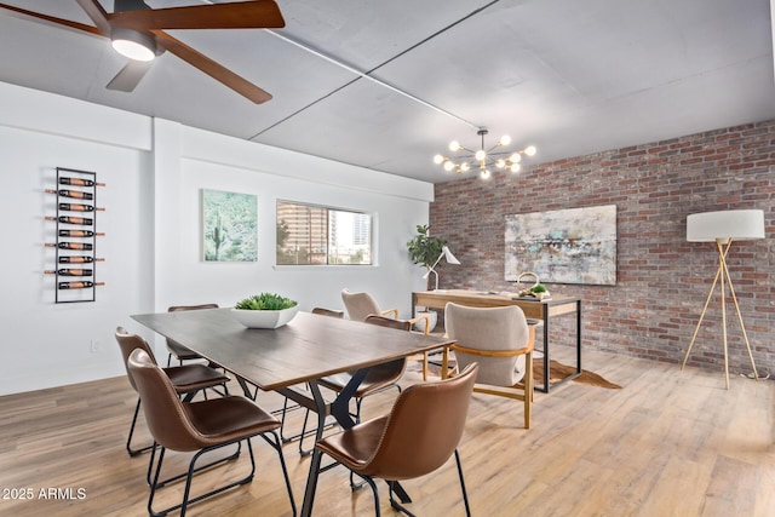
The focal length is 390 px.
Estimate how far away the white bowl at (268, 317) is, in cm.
214.3
